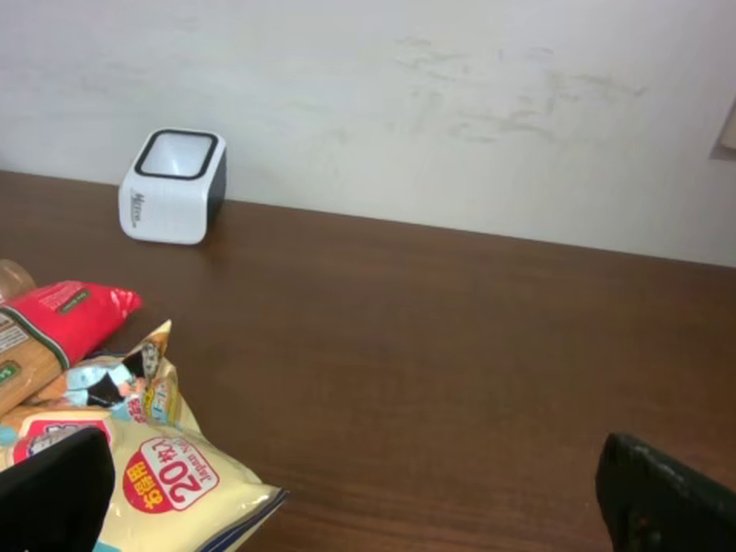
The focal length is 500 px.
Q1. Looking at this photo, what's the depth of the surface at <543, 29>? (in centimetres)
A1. About 52.2 cm.

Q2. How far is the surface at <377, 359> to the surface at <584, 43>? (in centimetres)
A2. About 40.3 cm.

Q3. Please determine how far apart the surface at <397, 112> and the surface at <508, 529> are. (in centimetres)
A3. About 44.6 cm.

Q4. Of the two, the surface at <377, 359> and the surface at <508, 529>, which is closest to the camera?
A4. The surface at <508, 529>.

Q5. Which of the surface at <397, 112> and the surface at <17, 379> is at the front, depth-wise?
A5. The surface at <17, 379>.

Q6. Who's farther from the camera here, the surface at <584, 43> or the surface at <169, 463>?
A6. The surface at <584, 43>.

